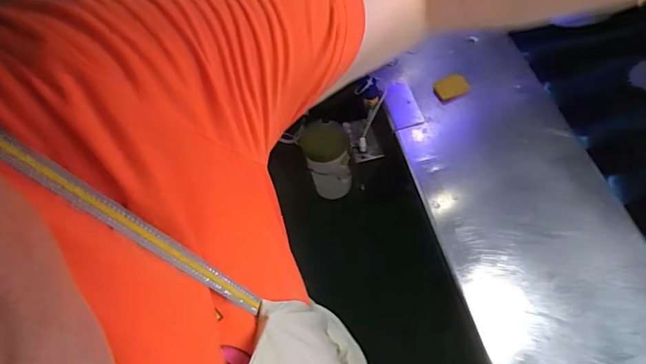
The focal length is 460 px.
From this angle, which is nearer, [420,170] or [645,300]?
[645,300]

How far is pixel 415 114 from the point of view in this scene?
714 mm

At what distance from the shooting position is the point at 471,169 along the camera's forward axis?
66.4 centimetres

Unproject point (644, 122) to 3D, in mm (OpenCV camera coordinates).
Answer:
(506, -94, 729)

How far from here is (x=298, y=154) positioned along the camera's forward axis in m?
0.934

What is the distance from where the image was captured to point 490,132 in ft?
2.242

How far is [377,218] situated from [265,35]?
70.2 cm

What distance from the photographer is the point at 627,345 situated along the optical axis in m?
0.513

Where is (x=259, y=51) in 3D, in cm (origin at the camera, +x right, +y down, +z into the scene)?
(-3.2, -6.7, 23.8)

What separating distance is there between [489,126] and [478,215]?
14.9 cm

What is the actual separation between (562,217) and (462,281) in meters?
0.158

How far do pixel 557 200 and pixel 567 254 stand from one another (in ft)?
0.252

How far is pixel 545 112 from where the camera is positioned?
697 mm

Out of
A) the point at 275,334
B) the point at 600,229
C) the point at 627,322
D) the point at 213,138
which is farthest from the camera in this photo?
the point at 600,229

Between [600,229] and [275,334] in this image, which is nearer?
[275,334]

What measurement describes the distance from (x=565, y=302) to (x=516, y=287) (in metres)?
0.056

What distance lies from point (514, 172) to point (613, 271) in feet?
0.562

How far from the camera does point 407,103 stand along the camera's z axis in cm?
72.2

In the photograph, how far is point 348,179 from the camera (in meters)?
0.801

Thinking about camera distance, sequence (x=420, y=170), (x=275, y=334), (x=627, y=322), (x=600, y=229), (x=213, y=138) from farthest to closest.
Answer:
(x=420, y=170) → (x=600, y=229) → (x=627, y=322) → (x=275, y=334) → (x=213, y=138)

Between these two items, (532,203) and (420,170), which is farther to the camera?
(420,170)

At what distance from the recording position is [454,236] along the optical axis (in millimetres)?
614

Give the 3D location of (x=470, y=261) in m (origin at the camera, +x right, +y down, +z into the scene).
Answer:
(0.187, 0.101, 0.591)
